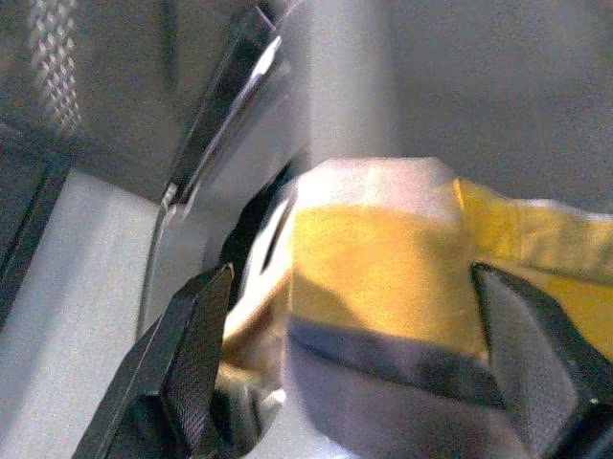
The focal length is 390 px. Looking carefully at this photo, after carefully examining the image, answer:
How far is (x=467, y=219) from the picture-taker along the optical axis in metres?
0.111

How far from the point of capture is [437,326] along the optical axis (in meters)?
0.092

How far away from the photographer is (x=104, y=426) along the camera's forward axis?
62 mm

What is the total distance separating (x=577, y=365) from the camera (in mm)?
70

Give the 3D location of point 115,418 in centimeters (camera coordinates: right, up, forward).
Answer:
(-3.1, -3.2, 6.3)

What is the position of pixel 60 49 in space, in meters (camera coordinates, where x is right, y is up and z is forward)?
(-0.223, 0.161, 0.352)

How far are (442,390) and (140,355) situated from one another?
6.7 centimetres

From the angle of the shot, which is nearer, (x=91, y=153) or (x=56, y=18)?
(x=56, y=18)

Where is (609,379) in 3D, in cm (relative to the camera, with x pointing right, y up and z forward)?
(5.2, -2.6, 6.6)

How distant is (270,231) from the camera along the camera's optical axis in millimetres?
512

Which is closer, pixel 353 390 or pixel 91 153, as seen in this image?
pixel 353 390

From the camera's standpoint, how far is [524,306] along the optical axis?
0.278ft

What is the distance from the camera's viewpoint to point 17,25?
13.04 inches

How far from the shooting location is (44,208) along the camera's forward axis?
23.97 inches

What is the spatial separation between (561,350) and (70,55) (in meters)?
0.432

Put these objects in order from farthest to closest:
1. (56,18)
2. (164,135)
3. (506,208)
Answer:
1. (164,135)
2. (56,18)
3. (506,208)

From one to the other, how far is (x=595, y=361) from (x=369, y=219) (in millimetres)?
56

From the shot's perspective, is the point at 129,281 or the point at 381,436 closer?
the point at 381,436

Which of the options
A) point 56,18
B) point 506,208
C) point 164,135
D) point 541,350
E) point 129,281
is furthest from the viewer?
point 129,281

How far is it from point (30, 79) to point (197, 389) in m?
0.432

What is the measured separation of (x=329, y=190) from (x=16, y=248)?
25.14 inches

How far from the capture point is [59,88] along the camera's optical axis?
0.393 m

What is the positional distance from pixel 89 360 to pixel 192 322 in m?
0.595
